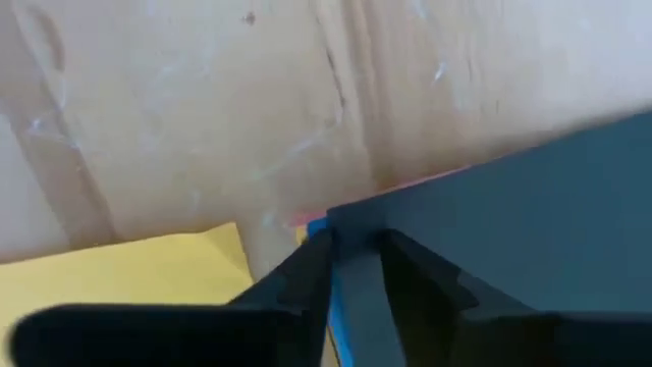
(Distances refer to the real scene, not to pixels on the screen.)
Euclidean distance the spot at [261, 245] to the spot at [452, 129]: 8 centimeters
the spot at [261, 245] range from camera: 12 centimeters
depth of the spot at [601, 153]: 13 centimeters
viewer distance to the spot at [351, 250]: 11 centimeters
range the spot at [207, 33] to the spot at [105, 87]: 3 centimeters
